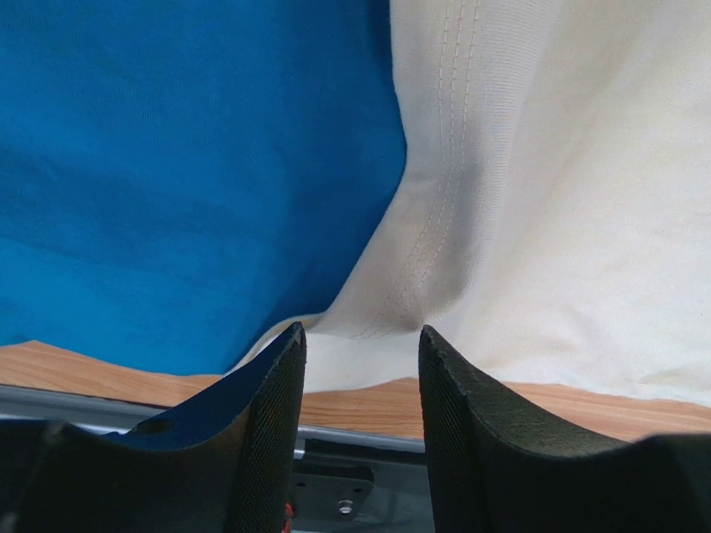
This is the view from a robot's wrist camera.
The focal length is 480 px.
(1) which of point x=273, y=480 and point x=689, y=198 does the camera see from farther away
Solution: point x=689, y=198
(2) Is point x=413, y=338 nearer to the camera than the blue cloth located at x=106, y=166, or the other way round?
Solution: the blue cloth located at x=106, y=166
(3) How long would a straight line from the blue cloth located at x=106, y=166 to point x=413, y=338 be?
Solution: 125mm
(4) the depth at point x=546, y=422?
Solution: 77mm
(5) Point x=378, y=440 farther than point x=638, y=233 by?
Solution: 110mm
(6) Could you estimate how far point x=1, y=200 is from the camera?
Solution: 148mm
